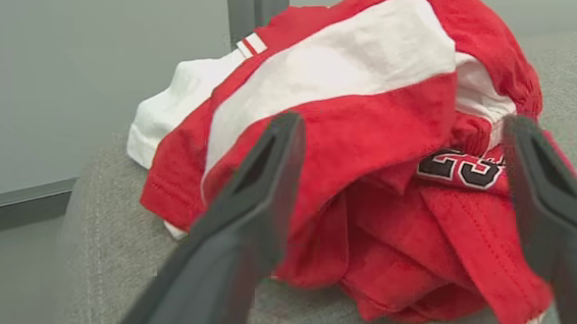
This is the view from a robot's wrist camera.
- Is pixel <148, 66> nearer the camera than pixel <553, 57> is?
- no
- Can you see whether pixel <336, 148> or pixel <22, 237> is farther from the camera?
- pixel <22, 237>
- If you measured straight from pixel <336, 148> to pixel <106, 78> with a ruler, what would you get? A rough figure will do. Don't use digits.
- fifty-three centimetres
